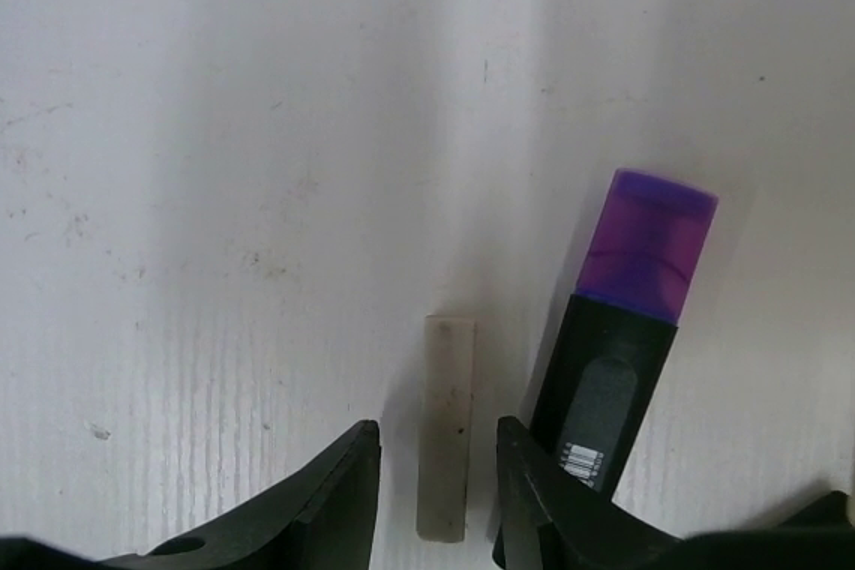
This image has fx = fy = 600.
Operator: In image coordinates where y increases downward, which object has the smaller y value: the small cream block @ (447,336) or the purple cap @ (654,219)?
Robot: The purple cap
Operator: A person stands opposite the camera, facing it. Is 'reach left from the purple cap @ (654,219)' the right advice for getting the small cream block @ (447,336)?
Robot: No
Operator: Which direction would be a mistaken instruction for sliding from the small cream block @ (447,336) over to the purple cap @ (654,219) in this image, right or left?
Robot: Left
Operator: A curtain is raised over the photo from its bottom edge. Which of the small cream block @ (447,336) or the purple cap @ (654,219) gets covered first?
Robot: The small cream block
